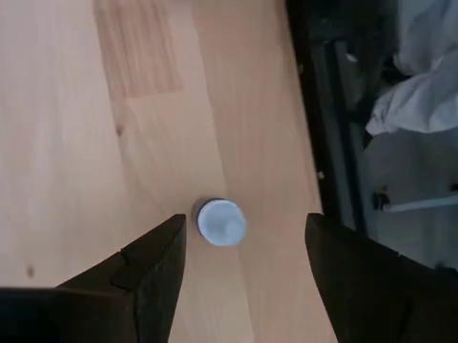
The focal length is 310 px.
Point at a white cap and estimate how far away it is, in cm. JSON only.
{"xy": [221, 222], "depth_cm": 13.8}
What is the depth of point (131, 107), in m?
0.144
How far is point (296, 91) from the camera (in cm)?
16.0
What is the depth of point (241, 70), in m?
0.154
